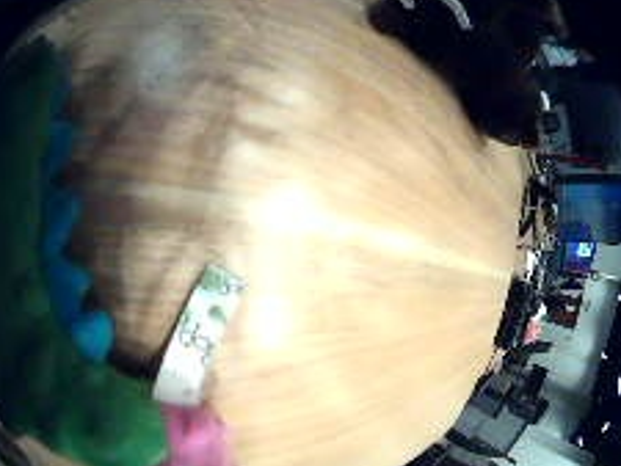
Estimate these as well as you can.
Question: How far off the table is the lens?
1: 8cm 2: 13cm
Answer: 1

